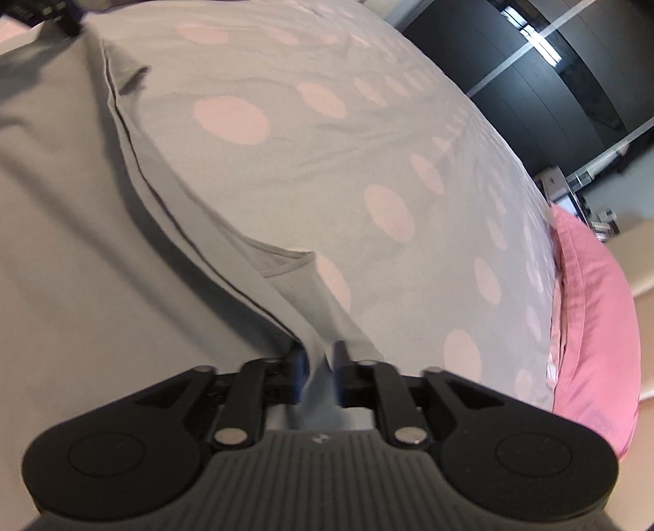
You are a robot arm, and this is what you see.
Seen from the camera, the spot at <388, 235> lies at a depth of 11.6 inches.
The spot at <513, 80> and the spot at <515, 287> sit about 71.7 inches from each other.
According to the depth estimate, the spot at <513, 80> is 54.4 inches from the camera.
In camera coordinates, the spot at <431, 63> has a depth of 36.7 inches.
